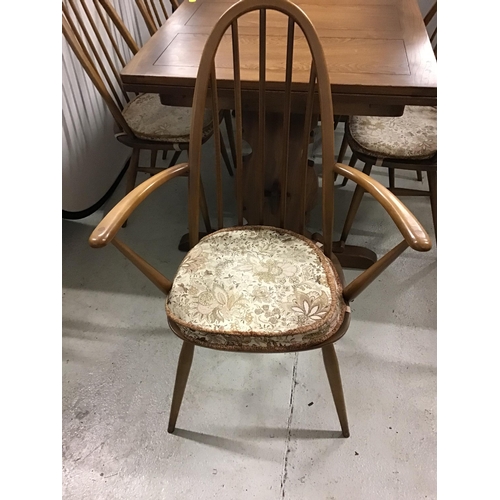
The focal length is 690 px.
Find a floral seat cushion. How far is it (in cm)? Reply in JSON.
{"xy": [256, 292], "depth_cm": 159.7}
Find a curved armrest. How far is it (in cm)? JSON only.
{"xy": [131, 205], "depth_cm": 152.1}
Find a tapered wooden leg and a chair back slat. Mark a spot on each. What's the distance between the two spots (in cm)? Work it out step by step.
Tapered wooden leg: pixel (180, 382), depth ≈ 174.8 cm
Chair back slat: pixel (261, 111), depth ≈ 165.3 cm
Gap in the image plane ≈ 69.7 cm
Depth gap = 174.8 − 165.3 = 9.5 cm
Distance = √(gap in the image plane² + depth gap²) = √(69.7² + 9.5²) = 70.3 cm
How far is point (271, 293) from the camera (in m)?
1.592
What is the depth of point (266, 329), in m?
1.526
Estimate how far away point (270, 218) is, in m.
2.192
